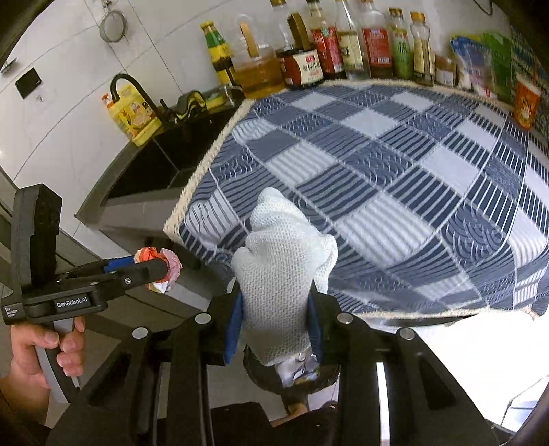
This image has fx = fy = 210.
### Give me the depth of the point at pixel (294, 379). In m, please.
~0.431 m

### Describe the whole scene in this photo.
This is a kitchen counter covered with a blue and white checked cloth, with a row of bottles and jars along the back and a dark sink on the left. In front of the counter is a white, fuzzy-looking object between two black gripper fingers. A hand holds a black device at the left edge, and a small orange and white crinkled item is near it.

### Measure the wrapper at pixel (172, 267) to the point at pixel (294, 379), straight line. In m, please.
~0.457 m

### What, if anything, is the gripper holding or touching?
It appears to be holding a white, soft-looking item between its two black fingers.

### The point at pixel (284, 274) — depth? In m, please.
~0.097 m

